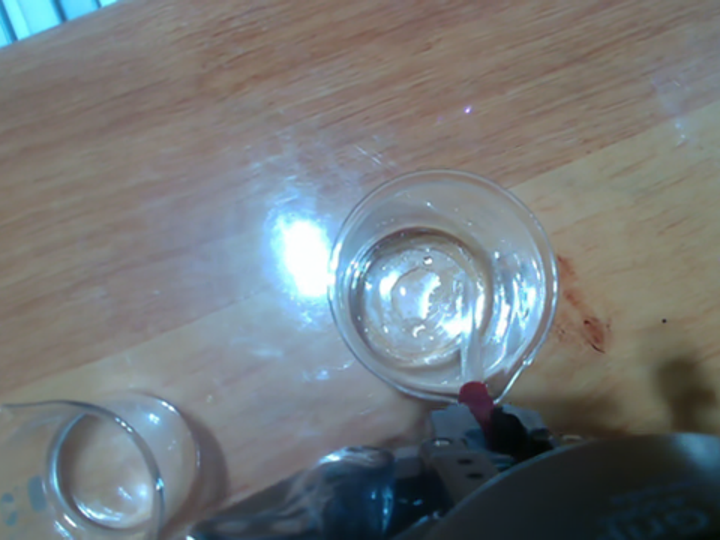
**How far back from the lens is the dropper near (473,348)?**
330 mm.

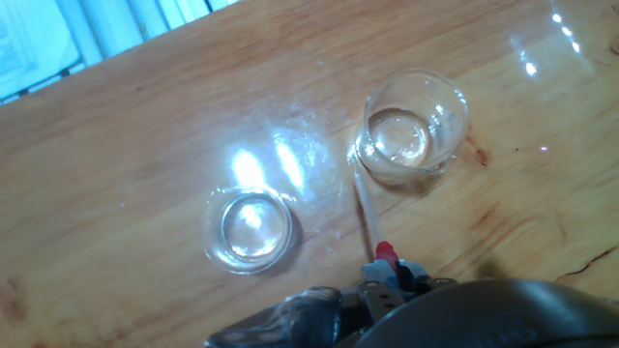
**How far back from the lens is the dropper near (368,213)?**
427 mm.

